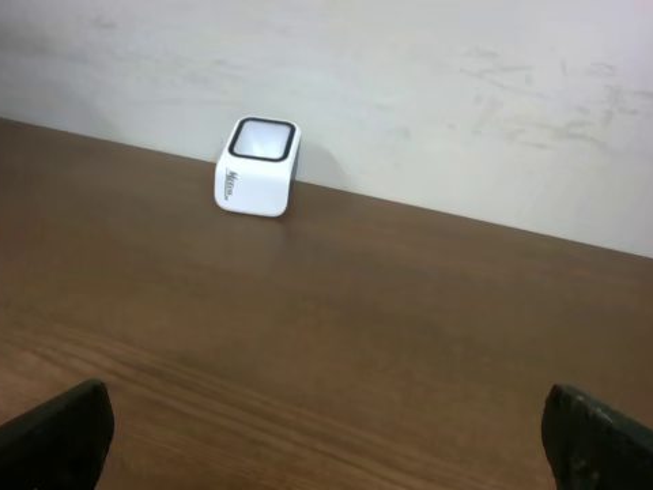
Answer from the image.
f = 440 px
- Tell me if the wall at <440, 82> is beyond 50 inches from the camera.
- no
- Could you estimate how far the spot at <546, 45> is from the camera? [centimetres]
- roughly 49.3 centimetres
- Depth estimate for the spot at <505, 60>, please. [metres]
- roughly 0.512 metres
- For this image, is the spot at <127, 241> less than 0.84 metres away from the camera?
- yes
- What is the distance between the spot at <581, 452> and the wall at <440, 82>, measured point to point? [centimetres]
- roughly 52.7 centimetres
